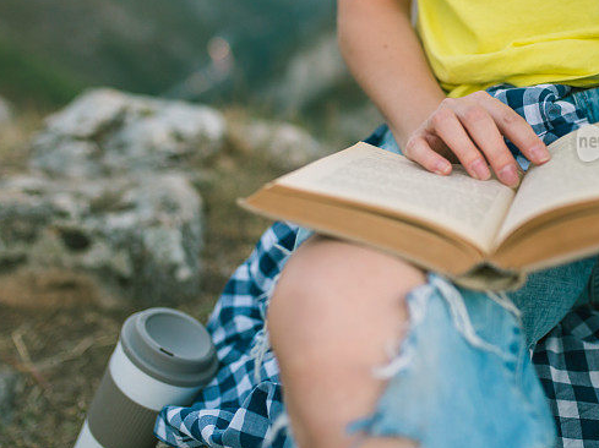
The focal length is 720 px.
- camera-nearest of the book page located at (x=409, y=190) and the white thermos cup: book page
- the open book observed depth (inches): 13.4
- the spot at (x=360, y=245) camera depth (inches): 14.8
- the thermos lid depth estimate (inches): 23.2
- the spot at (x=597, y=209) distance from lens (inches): 13.1
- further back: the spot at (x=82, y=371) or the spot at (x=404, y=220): spot at (x=82, y=371)
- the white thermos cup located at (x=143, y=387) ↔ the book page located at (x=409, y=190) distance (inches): 11.5
